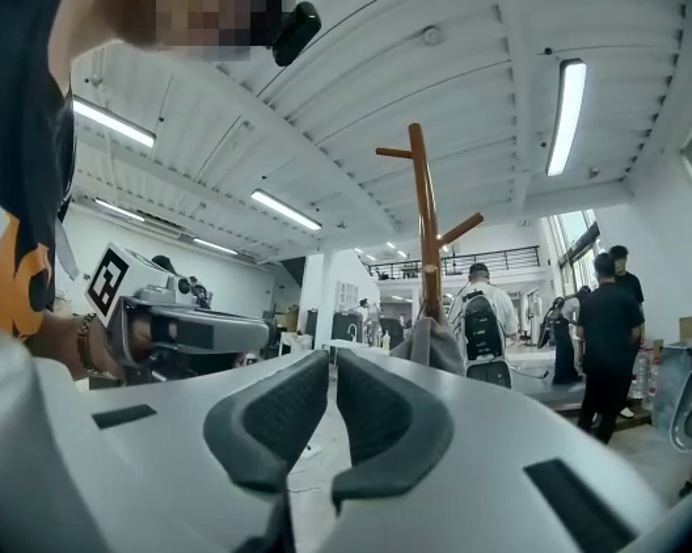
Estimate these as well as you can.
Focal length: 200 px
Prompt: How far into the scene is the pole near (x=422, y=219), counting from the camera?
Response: 0.34 meters from the camera.

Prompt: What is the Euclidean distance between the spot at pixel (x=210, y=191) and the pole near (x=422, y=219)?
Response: My estimate is 3.55 meters.

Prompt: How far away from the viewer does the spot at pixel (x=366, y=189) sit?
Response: Roughly 2.54 meters.

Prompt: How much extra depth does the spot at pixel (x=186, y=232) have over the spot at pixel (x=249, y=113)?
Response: About 2.85 meters.

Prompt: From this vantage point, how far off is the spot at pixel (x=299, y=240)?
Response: About 4.25 meters from the camera.

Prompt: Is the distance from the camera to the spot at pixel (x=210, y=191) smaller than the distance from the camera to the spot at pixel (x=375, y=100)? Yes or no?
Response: No

